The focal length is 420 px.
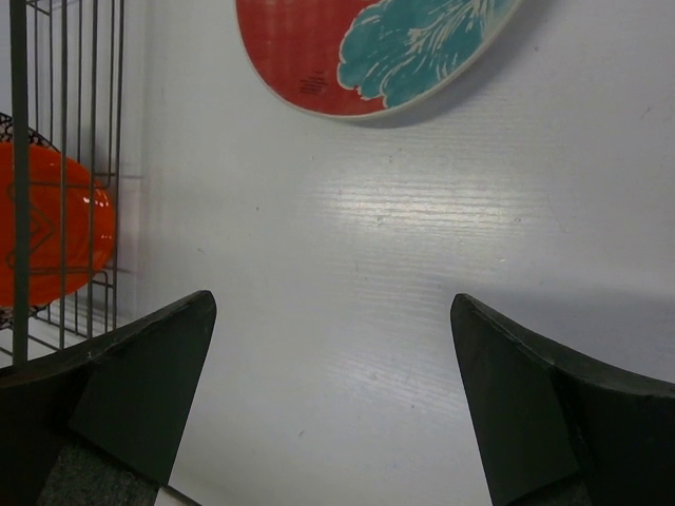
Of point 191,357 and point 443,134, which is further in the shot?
point 443,134

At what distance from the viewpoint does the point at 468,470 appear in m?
0.251

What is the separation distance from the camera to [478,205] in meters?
0.243

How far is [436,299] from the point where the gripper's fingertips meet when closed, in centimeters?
12.6

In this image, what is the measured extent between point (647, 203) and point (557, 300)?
6.4 centimetres

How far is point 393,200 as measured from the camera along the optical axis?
0.271 meters

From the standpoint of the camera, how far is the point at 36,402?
0.217 ft

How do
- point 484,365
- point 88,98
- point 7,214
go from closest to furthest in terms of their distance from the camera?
point 484,365 → point 7,214 → point 88,98

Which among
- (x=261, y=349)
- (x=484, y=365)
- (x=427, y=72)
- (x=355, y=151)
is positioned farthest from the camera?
(x=261, y=349)

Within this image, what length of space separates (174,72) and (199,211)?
13.2 cm

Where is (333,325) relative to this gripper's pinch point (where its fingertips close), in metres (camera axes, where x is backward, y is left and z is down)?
(-0.148, 0.004, 0.035)

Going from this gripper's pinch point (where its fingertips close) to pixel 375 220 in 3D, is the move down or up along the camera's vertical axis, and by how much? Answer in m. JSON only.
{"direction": "up", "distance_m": 0.039}

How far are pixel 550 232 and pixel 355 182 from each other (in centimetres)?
12.6

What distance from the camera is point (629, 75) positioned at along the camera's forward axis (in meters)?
0.204

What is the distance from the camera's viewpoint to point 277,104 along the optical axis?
12.47 inches

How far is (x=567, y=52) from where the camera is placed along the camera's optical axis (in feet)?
0.713

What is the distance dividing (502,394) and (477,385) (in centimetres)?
2.0

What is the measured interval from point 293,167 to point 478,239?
14.6cm

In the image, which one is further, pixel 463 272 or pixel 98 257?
pixel 98 257

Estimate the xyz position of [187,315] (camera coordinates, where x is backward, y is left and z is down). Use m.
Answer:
(-0.127, 0.049, 0.020)

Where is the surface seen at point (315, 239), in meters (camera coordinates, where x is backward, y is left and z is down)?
(-0.303, 0.023, -0.007)

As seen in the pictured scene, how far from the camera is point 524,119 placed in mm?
229

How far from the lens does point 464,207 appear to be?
24.8 centimetres

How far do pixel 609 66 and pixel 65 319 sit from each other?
57.1 centimetres

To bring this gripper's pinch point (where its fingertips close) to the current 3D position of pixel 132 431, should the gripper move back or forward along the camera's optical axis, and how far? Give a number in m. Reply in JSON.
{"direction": "back", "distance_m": 0.054}

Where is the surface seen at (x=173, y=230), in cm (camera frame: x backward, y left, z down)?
(-38.3, 16.1, -1.8)
